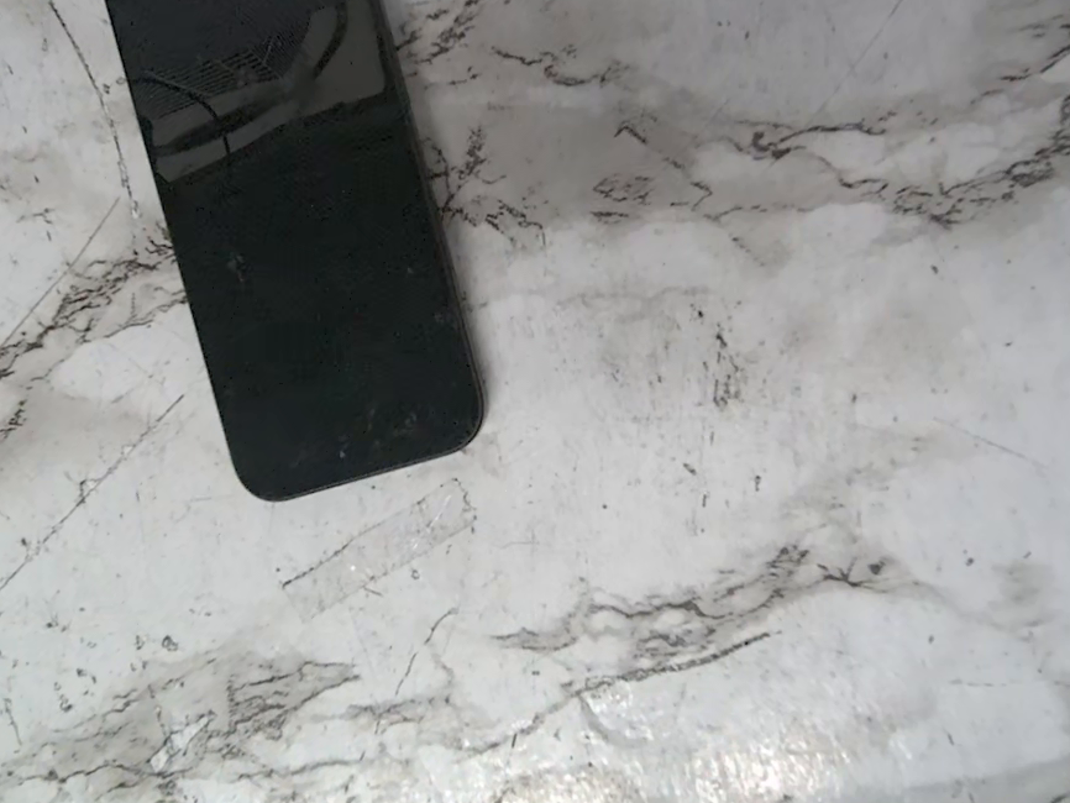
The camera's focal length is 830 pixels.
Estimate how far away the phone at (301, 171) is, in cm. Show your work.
Physical size: about 6.9 cm
Edge pixels: (164, 207), (414, 142)
Apparent size = sqrt((414 - 164)^2 + (207 - 142)^2) = 258 px
Depth = focal length * physical size / apparent size = 830 * 6.9 / 258 = 22.2 cm
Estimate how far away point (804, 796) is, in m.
0.21
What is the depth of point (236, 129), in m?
0.21
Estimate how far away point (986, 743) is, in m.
0.20
